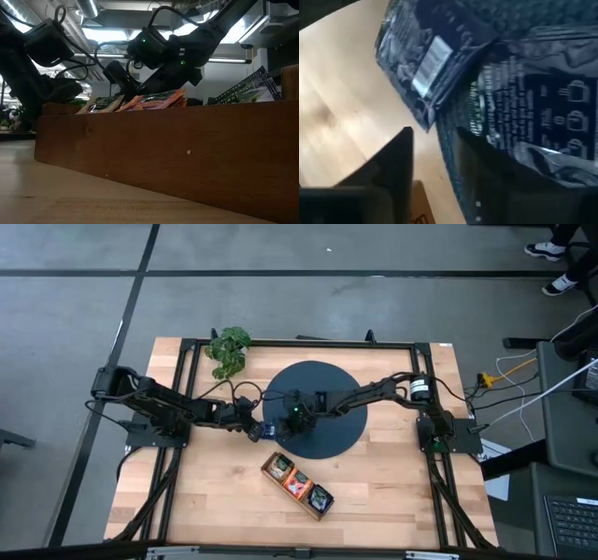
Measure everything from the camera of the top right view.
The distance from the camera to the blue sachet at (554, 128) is four inches.
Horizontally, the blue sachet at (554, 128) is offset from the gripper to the right.
